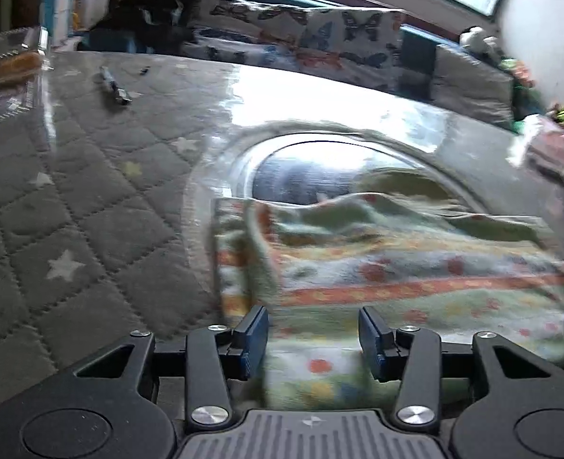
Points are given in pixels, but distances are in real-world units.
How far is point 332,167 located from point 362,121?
0.498ft

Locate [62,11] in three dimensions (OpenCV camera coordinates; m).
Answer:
(-2.143, -2.034, 2.403)

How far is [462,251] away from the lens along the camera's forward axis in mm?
237

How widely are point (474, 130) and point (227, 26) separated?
149.7 cm

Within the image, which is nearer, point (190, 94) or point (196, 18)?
point (190, 94)

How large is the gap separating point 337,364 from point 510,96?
95.29 inches

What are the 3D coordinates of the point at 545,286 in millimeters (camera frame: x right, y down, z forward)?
(213, 47, 228)

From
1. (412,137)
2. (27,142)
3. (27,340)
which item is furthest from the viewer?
(412,137)

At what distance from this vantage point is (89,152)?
27.5cm

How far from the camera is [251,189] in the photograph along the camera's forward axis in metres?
0.28

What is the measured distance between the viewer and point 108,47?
110.9 centimetres

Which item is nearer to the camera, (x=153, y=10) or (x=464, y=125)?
(x=464, y=125)

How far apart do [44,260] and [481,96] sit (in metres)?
2.31

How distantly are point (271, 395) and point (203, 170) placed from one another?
198mm

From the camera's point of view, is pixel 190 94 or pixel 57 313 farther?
pixel 190 94

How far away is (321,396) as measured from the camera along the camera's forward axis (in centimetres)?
14.3

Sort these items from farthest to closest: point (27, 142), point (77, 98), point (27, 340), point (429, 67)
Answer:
1. point (429, 67)
2. point (77, 98)
3. point (27, 142)
4. point (27, 340)

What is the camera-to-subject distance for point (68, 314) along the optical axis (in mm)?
164

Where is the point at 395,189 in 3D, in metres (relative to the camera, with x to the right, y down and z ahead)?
(0.098, -0.035, 0.296)

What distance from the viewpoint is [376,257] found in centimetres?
21.4

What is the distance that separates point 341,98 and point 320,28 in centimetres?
145.5

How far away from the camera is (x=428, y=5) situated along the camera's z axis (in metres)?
2.24

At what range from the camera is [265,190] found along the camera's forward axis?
0.925 ft
